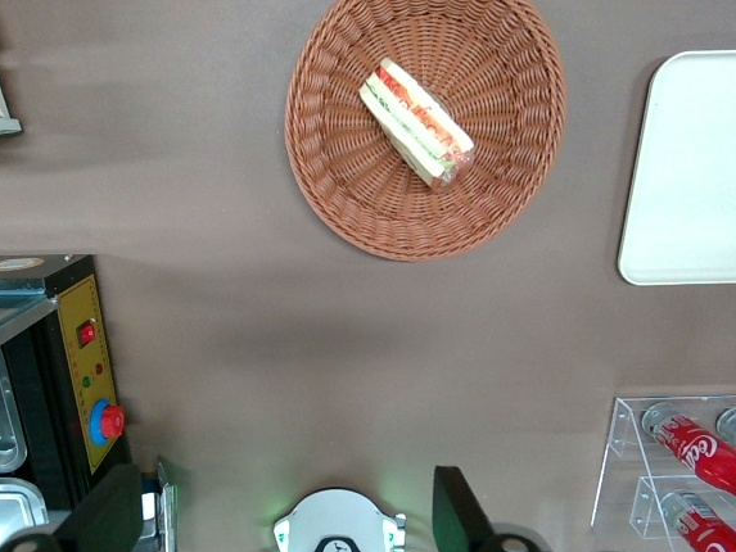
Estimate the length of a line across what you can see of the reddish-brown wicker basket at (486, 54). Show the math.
Real span: about 29.1 cm
Edge pixels: (285, 130), (561, 130)
Span in the image = 561 - 285 = 276 px
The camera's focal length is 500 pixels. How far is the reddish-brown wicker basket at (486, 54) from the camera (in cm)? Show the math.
Depth = focal length * real span / span in the image = 500 * 29.1 / 276 = 52.7 cm
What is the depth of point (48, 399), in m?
0.547
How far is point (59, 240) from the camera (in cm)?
61.9
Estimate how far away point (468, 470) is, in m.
0.737
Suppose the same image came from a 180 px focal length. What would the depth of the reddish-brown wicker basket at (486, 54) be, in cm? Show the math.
Depth = focal length * real span / span in the image = 180 * 29.1 / 276 = 19.0 cm
